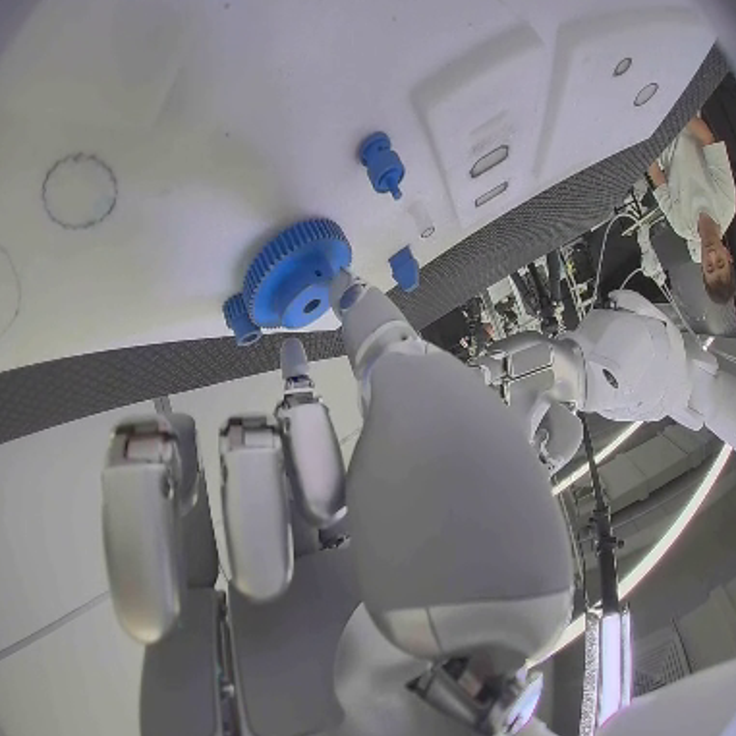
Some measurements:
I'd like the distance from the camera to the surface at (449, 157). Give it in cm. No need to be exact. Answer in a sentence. The surface at (449, 157) is at a depth of 11 cm.
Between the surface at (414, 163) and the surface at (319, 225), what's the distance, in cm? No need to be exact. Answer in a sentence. The straight-line distance between the surface at (414, 163) and the surface at (319, 225) is 5 cm.
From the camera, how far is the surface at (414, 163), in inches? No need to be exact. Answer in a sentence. The camera is separated from the surface at (414, 163) by 4 in.
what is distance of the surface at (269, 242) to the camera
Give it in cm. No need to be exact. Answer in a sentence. The depth of the surface at (269, 242) is 12 cm.
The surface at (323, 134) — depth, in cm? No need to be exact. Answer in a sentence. The surface at (323, 134) has a depth from the camera of 8 cm.
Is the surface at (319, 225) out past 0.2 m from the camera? No
